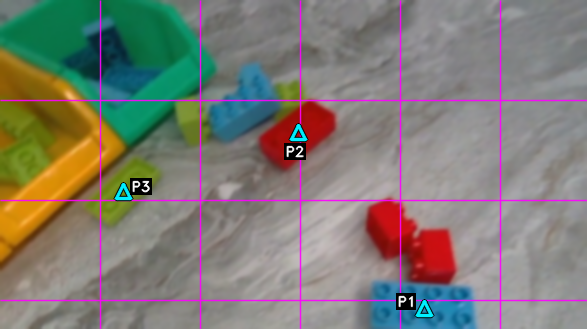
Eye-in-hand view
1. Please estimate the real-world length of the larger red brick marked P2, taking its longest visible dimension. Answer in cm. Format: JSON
{"estimate_cm": 6.8}
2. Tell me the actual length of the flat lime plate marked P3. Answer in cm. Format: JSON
{"estimate_cm": 6.5}
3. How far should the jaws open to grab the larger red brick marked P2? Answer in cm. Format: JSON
{"estimate_cm": 3.7}
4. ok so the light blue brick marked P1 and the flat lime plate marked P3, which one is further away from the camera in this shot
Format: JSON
{"estimate": "flat lime plate"}
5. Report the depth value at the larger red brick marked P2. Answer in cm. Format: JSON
{"estimate_cm": 35.1}
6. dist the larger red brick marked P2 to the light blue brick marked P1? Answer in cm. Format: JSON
{"estimate_cm": 17.7}
